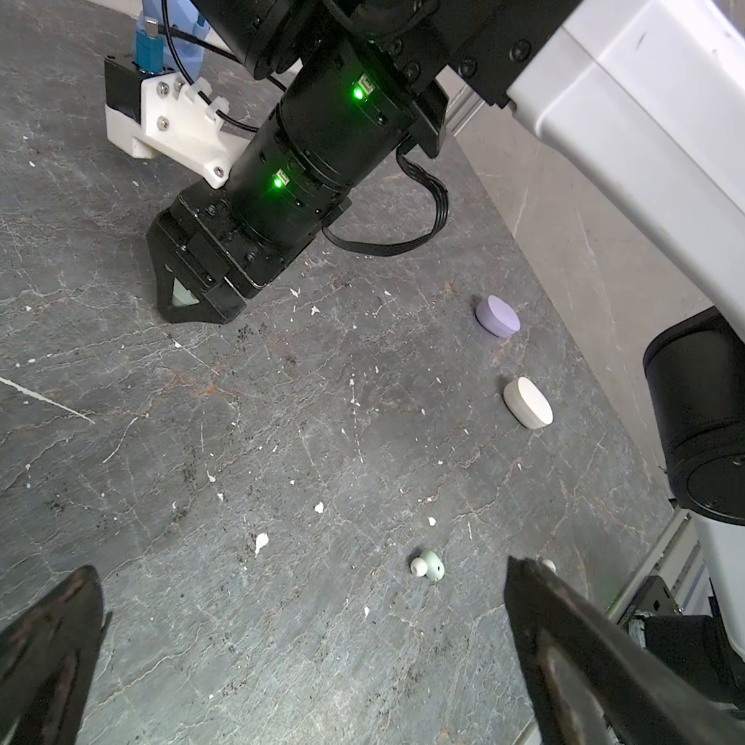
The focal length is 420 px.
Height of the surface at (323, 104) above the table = 0.185 m
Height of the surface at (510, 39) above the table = 0.248 m
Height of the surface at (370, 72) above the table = 0.207 m
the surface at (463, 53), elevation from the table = 0.236 m
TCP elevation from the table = 0.181 m
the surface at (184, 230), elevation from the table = 0.075 m
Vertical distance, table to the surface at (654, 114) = 0.262 m
